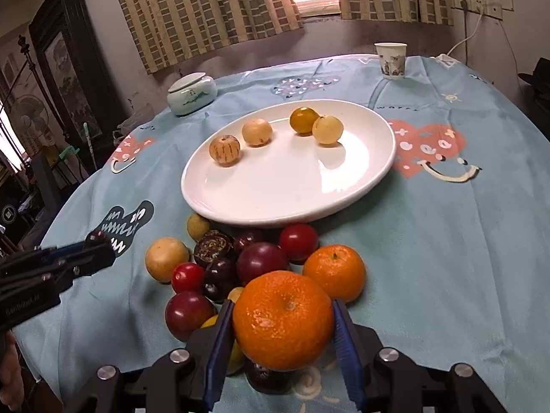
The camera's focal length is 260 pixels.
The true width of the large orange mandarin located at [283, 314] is 4 centimetres.
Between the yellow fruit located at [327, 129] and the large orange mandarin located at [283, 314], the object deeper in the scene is the yellow fruit.
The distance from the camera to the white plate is 28 centimetres.
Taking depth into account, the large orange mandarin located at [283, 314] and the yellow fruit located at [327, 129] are 25 centimetres apart.
